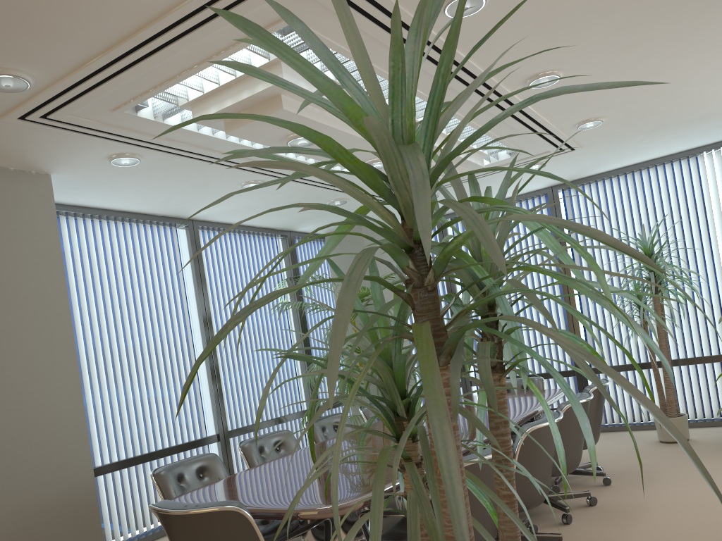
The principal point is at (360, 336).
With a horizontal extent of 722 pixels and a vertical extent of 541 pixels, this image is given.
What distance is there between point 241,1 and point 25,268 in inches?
102

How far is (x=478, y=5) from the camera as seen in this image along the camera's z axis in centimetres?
303

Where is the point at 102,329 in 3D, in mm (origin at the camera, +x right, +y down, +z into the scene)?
(-2318, -65, 5576)

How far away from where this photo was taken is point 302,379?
309 inches

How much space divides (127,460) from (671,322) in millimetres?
5942

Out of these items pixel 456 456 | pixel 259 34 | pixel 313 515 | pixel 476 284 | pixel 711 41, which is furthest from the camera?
pixel 711 41

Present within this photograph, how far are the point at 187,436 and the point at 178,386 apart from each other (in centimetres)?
52

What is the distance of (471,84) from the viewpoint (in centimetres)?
81

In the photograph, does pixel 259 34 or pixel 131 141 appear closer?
pixel 259 34

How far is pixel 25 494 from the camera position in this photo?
4.09m

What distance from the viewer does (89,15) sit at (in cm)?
268

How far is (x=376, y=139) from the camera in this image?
795 mm

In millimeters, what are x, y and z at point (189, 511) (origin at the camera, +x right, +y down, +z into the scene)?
(-765, 782, 2772)

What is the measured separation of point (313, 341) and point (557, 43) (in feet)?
17.2

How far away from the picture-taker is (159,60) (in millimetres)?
3113

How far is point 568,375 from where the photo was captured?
25.1 ft

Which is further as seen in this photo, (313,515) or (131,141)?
(131,141)

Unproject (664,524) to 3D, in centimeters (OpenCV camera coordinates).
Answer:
(200, 124, 409)

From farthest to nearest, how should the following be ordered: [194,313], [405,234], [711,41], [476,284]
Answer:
[194,313]
[711,41]
[476,284]
[405,234]

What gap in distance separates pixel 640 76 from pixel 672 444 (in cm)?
369

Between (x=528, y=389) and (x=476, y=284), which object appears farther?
(x=528, y=389)

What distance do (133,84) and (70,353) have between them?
81.1 inches

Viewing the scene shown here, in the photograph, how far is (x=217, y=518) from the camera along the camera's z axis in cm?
277
